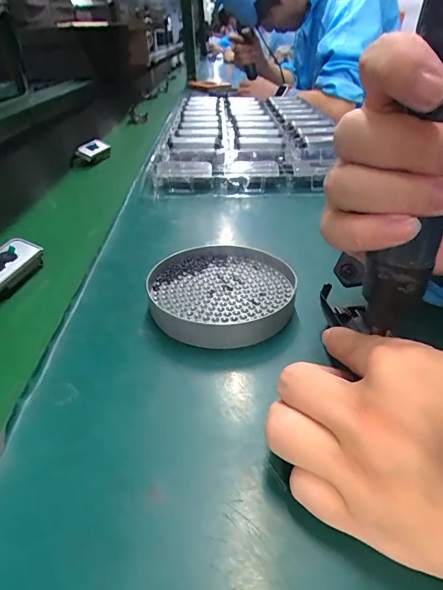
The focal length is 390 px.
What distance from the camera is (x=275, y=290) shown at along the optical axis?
0.310m

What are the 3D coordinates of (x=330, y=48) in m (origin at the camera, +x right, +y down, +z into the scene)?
(0.236, -0.532, 0.848)

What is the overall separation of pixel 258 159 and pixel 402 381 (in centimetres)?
44.7

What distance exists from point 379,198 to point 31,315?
73.2cm

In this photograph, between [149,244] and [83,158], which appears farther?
[83,158]

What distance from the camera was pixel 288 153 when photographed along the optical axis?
547 millimetres

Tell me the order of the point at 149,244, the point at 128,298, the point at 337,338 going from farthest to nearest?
the point at 149,244 > the point at 128,298 > the point at 337,338

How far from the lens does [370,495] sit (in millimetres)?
152

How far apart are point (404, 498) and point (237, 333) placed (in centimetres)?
13.9

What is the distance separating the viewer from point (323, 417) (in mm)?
170

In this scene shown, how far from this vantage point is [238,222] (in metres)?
0.465

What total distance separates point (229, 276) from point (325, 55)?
2.511 ft

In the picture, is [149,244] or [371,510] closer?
[371,510]

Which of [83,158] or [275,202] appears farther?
[83,158]

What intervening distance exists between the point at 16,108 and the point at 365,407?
1.557m

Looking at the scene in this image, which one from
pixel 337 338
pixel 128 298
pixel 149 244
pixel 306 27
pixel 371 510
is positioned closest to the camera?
pixel 371 510

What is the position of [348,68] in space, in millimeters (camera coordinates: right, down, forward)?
(278, -497, 863)

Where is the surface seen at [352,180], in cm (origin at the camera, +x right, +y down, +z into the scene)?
(5.9, -5.2, 17.8)

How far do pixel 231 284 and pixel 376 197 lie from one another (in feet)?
0.523

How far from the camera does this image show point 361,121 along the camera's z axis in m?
0.173

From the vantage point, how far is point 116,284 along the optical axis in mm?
341

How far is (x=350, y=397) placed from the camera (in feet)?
0.537

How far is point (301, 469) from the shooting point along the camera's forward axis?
0.559ft
